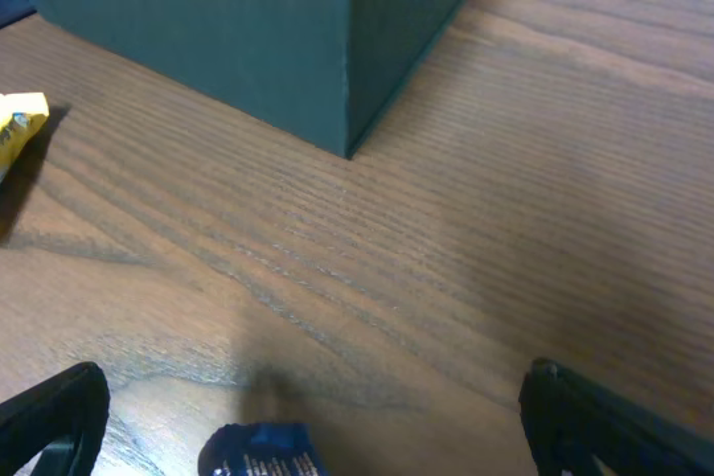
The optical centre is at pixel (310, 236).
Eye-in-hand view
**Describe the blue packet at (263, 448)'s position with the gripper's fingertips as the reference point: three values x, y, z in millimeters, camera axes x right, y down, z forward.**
(-13, 24, 24)

